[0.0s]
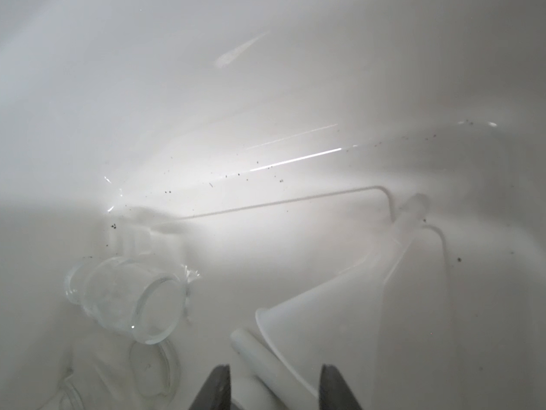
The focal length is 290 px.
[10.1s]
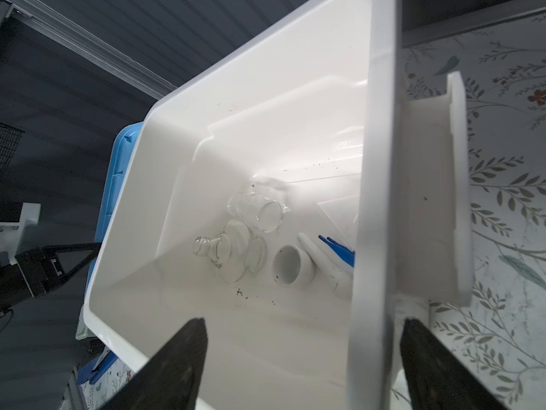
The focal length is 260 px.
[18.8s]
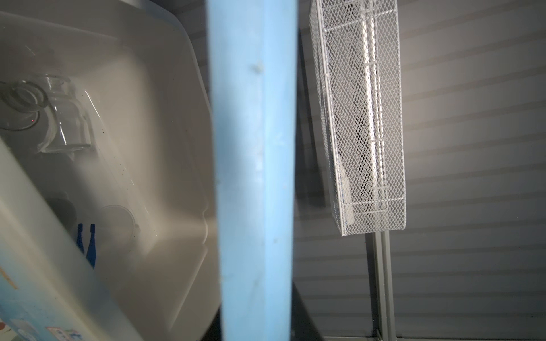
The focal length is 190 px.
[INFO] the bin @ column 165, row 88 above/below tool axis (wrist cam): up: 0.057 m
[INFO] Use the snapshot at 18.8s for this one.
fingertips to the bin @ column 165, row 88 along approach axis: 0.238 m
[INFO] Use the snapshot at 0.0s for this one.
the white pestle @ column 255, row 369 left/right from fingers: left: 0.011 m
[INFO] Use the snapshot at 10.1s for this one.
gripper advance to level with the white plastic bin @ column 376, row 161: 0.036 m
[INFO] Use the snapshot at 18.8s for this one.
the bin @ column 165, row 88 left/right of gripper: left
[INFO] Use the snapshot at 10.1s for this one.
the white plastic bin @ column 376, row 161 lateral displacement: right: 0.030 m
